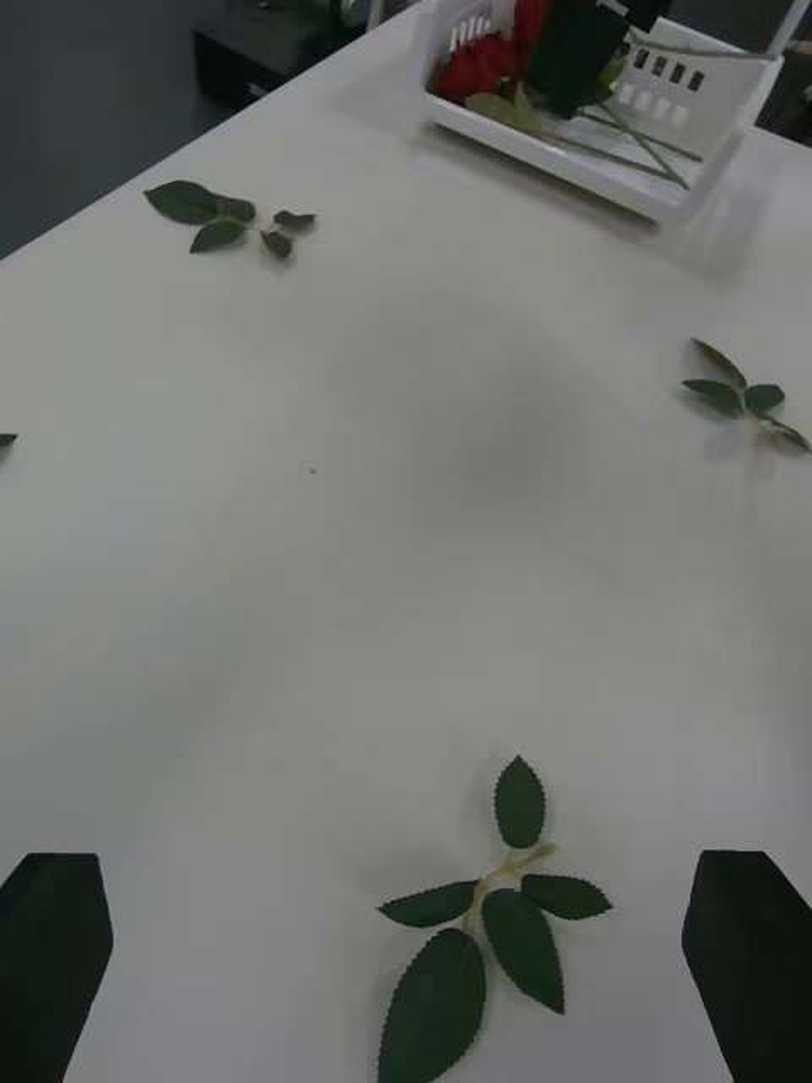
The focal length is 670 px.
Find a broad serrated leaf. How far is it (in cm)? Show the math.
Pixel: (438, 1009)
Edge pixels: (392, 997), (479, 1025)
Size in the image = sqrt((479 - 392)**2 + (1025 - 997)**2) = 91 px
Physical size ~ 4.3 cm
Distance = focal length * physical size / size in the image = 670 * 4.3 / 91 = 31.7 cm
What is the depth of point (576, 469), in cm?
51.8
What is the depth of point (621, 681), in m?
0.42
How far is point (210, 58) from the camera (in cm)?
201.5
